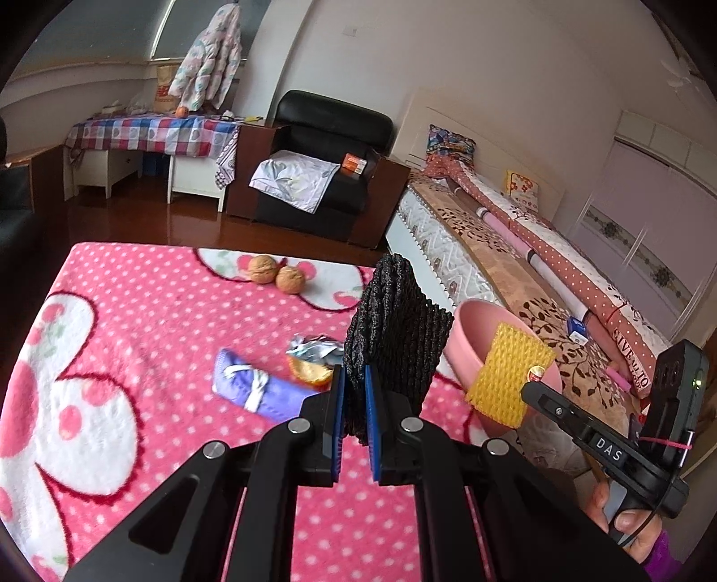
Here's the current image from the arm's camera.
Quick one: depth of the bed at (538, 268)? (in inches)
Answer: 34.9 inches.
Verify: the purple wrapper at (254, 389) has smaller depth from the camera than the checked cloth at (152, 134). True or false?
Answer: True.
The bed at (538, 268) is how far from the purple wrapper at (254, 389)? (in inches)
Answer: 41.4 inches.
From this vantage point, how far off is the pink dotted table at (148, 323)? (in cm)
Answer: 24.3 centimeters.
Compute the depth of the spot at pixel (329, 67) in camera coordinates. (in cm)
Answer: 148.2 centimeters.
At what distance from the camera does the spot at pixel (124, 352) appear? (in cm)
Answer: 20.4 centimeters.
